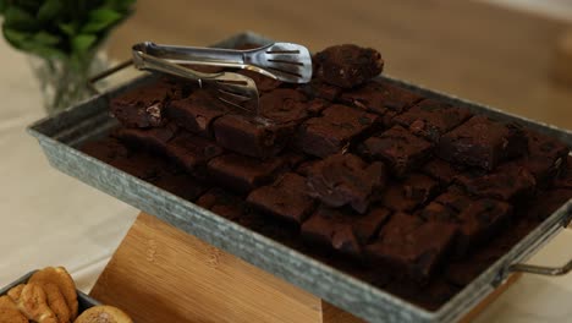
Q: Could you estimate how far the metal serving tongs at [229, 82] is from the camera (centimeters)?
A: 104.4
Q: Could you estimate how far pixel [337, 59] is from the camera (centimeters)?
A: 105.9
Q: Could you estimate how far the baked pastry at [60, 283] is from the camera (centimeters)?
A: 102.8
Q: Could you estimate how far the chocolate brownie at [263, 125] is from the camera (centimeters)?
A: 99.4
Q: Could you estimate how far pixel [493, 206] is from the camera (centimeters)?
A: 93.1
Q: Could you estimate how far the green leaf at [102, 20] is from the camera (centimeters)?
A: 130.3
